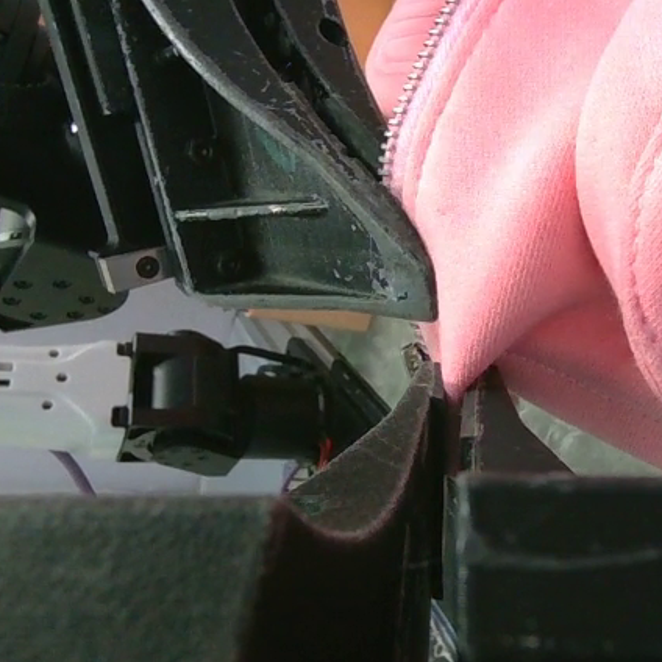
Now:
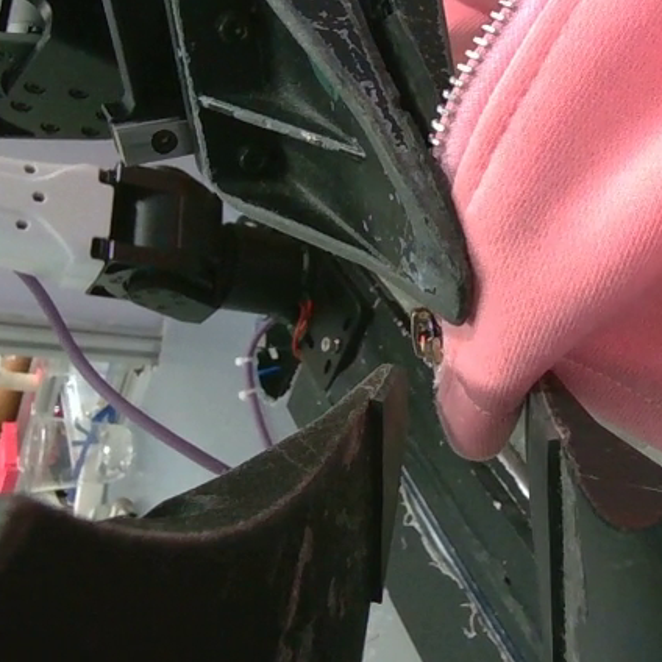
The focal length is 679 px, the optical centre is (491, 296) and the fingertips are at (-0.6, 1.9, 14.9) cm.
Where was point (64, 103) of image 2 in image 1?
[51, 293]
